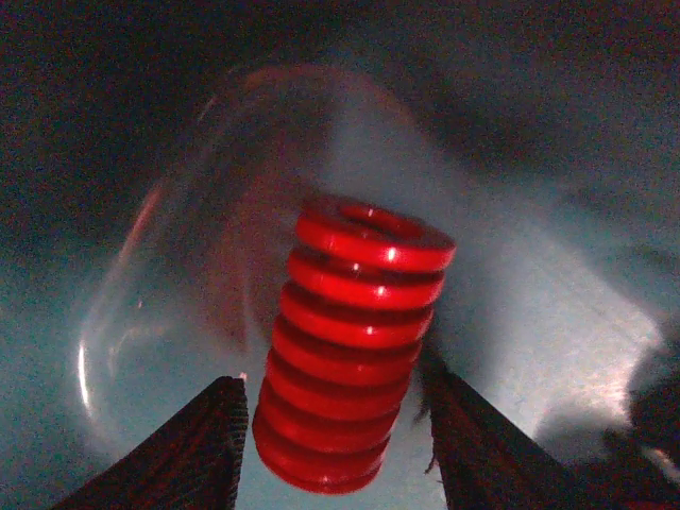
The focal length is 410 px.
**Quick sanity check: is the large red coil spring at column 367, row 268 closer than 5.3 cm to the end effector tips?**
yes

